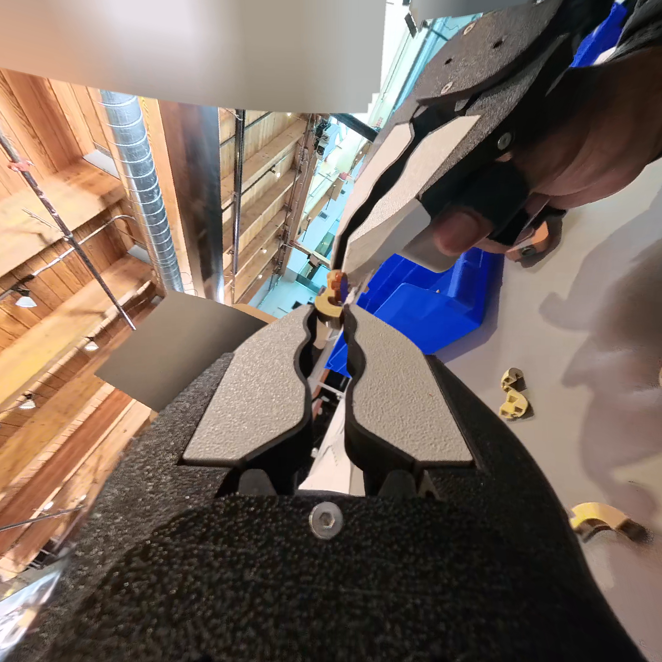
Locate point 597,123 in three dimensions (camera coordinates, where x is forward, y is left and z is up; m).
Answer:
(0.128, -0.123, 0.095)

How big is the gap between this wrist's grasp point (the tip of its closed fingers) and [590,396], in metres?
0.164

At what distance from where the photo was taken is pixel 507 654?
0.119 feet

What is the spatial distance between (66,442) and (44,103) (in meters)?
4.667

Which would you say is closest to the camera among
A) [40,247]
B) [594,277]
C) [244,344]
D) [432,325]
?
[244,344]

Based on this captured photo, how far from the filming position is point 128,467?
6.1cm

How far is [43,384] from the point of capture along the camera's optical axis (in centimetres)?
338.1

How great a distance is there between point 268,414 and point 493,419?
0.193 feet

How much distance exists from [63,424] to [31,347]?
1394mm

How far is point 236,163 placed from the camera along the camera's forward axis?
4.022m

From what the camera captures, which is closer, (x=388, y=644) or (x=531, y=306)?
(x=388, y=644)

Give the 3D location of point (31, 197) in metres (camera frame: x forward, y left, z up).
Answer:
(2.168, 2.337, 1.043)

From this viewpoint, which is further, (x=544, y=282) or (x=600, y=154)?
(x=544, y=282)

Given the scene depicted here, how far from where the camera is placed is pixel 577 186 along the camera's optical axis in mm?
144

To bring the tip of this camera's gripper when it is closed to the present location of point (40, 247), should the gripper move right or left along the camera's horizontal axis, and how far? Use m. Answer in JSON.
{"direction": "left", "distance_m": 2.240}

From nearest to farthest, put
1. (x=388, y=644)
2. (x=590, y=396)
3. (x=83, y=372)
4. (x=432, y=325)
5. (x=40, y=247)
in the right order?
(x=388, y=644)
(x=590, y=396)
(x=432, y=325)
(x=40, y=247)
(x=83, y=372)

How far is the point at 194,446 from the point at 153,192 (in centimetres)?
285.9

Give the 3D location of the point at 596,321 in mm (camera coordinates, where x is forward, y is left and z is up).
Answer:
(187, -179, 7)

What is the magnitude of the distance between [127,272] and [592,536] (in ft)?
14.205

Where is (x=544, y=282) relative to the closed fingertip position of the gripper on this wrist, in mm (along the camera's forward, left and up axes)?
(111, -196, 34)

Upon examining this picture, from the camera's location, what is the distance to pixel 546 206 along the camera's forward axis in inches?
7.06

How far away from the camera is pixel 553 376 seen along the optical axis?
0.194 meters

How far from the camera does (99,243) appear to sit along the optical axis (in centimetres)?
307.4

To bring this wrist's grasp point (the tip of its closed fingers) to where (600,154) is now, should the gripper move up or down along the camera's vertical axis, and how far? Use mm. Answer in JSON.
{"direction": "up", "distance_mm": 74}

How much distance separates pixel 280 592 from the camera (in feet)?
0.135

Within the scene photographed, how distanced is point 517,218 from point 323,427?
6.319ft
